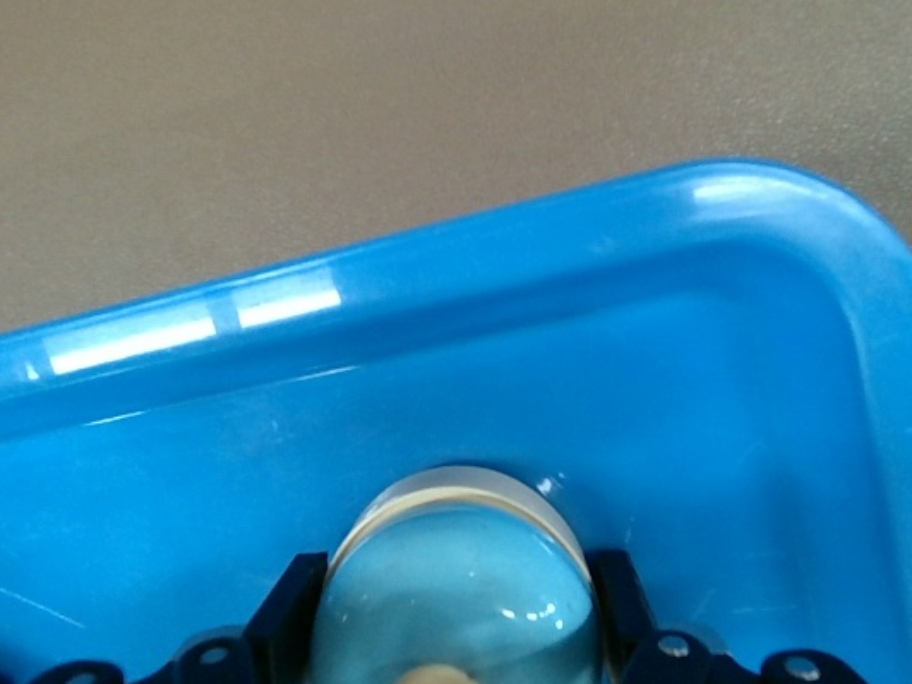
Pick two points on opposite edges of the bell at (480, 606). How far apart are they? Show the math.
Physical span ≈ 5.3 cm
Endpoints: (319, 606), (595, 606)
Span in the image = 595 - 319 = 276 px
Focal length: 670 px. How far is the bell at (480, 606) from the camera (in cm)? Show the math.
Distance = focal length * physical span / span in the image = 670 * 5.3 / 276 = 12.9 cm
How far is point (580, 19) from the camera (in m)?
0.143
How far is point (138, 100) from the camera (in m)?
0.161
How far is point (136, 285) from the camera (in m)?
0.167
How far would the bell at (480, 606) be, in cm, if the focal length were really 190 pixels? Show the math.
Distance = focal length * physical span / span in the image = 190 * 5.3 / 276 = 3.6 cm
